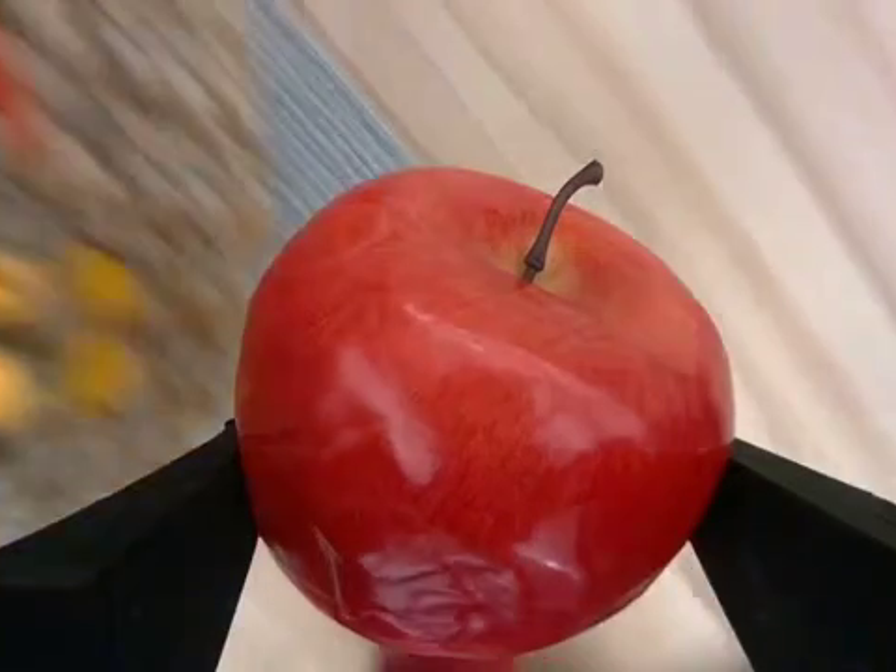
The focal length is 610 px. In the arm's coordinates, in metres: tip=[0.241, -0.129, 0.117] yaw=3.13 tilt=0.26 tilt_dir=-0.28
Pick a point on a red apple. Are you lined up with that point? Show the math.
Red apple: pixel (480, 400)
Spot straight below the gripper: (478, 441)
Error right in the picture: about 0.006 m
Error up in the picture: about 0.021 m
Picture right, in the arm's axes = (cos(yaw), sin(yaw)) = (cos(3.13), sin(3.13)) = (-1.000, 0.012)
Picture up, in the arm's axes = (-sin(yaw), cos(yaw)) = (-0.012, -1.000)
Move = error right * picture right + error up * picture up = 0.006 * (-1.000, 0.012) + 0.021 * (-0.012, -1.000) = (-0.006, -0.021) m
Goal = tip + move = (0.241, -0.129) + (-0.006, -0.021) = (0.235, -0.150) m
Distance to move = sqrt((-0.006)^2 + (-0.021)^2) = 0.022 m
Lined up (within 0.02 m)? 0.022 >= 0.02, so no
